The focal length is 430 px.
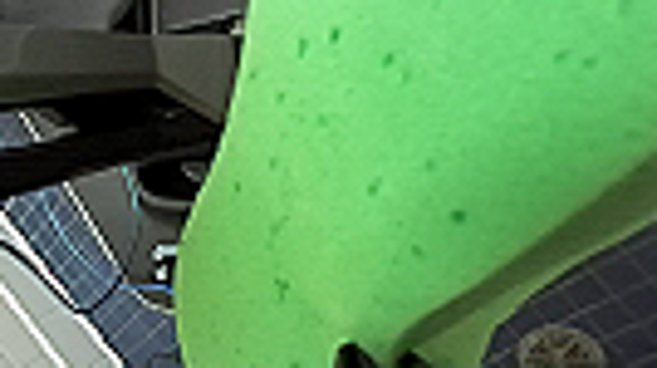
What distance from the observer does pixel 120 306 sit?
99.5 cm

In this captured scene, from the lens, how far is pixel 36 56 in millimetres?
185

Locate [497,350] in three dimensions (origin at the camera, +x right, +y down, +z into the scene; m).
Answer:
(0.262, 0.259, 0.694)

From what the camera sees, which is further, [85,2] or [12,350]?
[12,350]

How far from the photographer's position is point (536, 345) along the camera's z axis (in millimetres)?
670

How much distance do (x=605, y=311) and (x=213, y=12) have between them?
2.151 ft

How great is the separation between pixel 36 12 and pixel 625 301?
880 mm

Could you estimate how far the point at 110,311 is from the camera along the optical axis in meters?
1.01

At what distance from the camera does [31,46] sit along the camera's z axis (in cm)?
18.4

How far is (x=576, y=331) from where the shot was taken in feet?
2.13

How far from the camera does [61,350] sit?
984mm

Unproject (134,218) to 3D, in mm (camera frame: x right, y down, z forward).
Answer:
(-235, 42, 504)

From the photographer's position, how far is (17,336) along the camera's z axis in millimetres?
949

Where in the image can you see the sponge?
[424,149]

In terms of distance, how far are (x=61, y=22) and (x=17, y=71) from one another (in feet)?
1.35

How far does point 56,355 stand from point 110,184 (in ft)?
2.37
